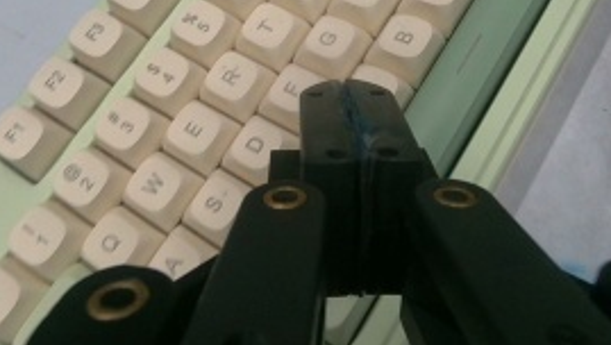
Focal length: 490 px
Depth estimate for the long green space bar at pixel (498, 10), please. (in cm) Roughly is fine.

13 cm

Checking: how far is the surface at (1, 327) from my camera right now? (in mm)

130 mm

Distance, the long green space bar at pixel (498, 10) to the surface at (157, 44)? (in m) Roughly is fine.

0.10 m

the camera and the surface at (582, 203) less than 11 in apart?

yes

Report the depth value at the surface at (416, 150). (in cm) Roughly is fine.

9 cm

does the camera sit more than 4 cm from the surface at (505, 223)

yes

